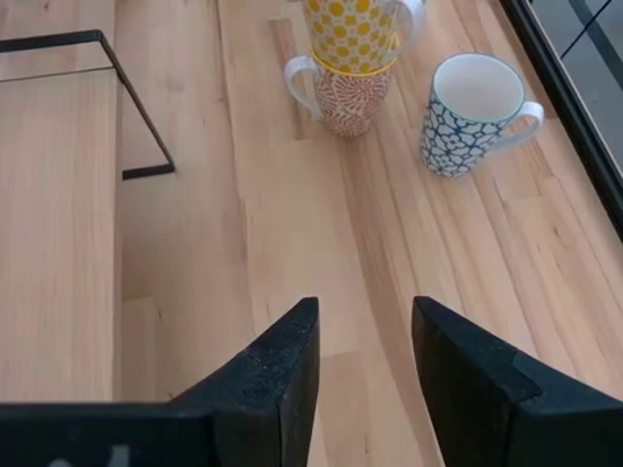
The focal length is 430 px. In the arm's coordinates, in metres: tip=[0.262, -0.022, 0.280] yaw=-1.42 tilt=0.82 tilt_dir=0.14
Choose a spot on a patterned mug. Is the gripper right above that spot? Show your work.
Patterned mug: at (478, 103)
Where the gripper would land: (339, 415)
Error right in the picture ≈ 0.131 m
Error up in the picture ≈ 0.272 m
Picture right, in the arm's axes = (cos(yaw), sin(yaw)) = (cos(-1.42), sin(-1.42)) = (0.150, -0.989)
Picture up, in the arm's axes = (-sin(yaw), cos(yaw)) = (0.989, 0.150)
Move = error right × picture right + error up × picture up = 0.131 × (0.150, -0.989) + 0.272 × (0.989, 0.150) = (0.289, -0.089) m
New position = tip + move = (0.262, -0.022) + (0.289, -0.089) = (0.551, -0.111) m
Distance to move = √(0.289² + (-0.089)²) = 0.302 m
Lined up (within 0.02 m)? 0.302 ≥ 0.02, so no
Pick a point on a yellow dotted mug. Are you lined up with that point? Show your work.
Yellow dotted mug: at (352, 24)
Where the gripper would land: (339, 415)
Error right in the picture ≈ 0.007 m
Error up in the picture ≈ 0.284 m
Picture right, in the arm's axes = (cos(yaw), sin(yaw)) = (cos(-1.42), sin(-1.42)) = (0.150, -0.989)
Picture up, in the arm's axes = (-sin(yaw), cos(yaw)) = (0.989, 0.150)
Move = error right × picture right + error up × picture up = 0.007 × (0.150, -0.989) + 0.284 × (0.989, 0.150) = (0.282, 0.036) m
New position = tip + move = (0.262, -0.022) + (0.282, 0.036) = (0.544, 0.014) m
Distance to move = √(0.282² + 0.036²) = 0.284 m
Lined up (within 0.02 m)? 0.284 ≥ 0.02, so no
